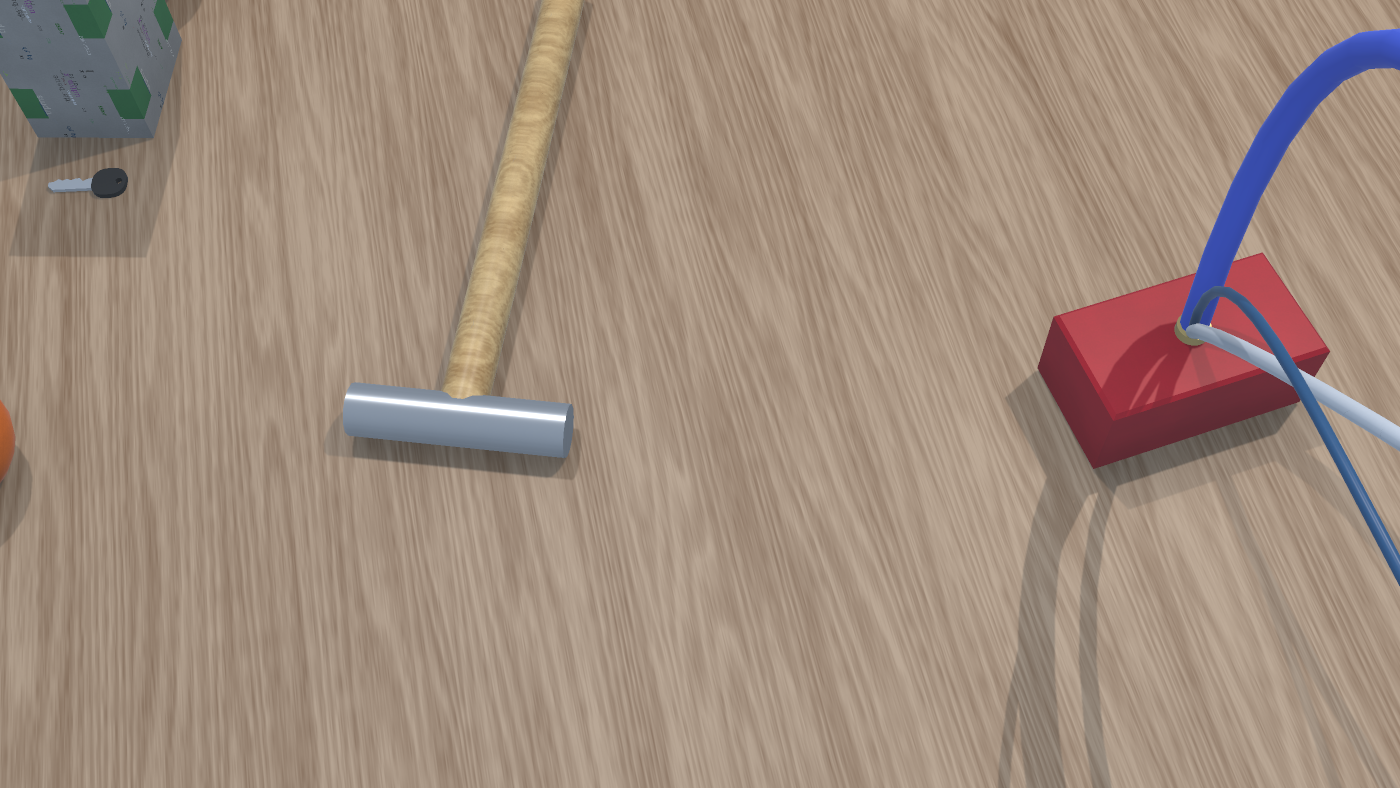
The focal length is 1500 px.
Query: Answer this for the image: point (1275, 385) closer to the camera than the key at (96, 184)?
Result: Yes
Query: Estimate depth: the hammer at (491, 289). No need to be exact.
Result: Approximately 0.77m
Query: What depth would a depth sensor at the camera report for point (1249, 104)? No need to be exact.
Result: Approximately 0.86m
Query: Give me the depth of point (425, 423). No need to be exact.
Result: Approximately 0.73m
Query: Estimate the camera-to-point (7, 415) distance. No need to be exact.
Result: Approximately 0.73m
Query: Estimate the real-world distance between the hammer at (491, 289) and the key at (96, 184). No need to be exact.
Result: Approximately 0.25m
